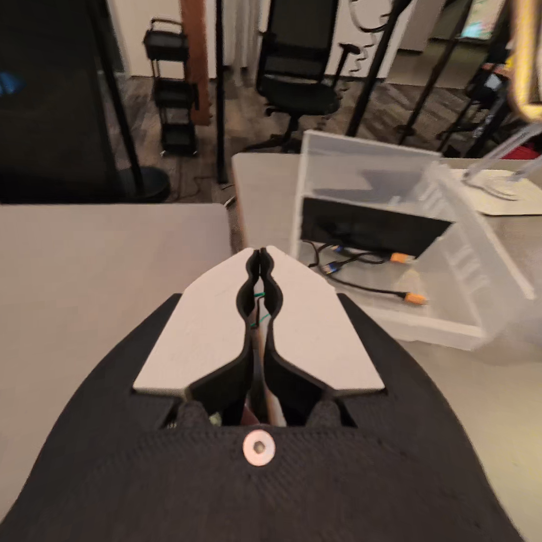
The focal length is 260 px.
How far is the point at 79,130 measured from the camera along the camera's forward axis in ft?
2.072

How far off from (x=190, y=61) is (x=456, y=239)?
8.430 ft

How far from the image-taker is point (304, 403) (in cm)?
6.9

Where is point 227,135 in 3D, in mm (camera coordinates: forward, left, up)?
(2386, 418, 1273)

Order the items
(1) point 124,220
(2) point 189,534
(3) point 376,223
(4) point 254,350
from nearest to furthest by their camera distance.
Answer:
(2) point 189,534 < (4) point 254,350 < (3) point 376,223 < (1) point 124,220

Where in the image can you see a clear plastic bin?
(434, 328)

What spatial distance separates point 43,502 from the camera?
44 millimetres

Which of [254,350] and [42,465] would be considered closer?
[42,465]

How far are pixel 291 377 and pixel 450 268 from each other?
333 mm

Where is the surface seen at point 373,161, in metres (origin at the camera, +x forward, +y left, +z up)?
(0.422, -0.165, 0.179)

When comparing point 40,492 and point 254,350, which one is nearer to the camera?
point 40,492

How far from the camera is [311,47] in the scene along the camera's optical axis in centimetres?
173.8

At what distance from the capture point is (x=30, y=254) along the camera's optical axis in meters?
0.453

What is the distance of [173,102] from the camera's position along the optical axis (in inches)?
67.28

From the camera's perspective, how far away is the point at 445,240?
34.3 centimetres

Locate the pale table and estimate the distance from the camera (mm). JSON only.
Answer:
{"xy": [71, 279], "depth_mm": 433}

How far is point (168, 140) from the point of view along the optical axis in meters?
2.025

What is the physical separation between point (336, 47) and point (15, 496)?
193.63 inches

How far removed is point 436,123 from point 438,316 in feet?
13.235

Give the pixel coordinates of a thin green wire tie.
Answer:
(260, 294)
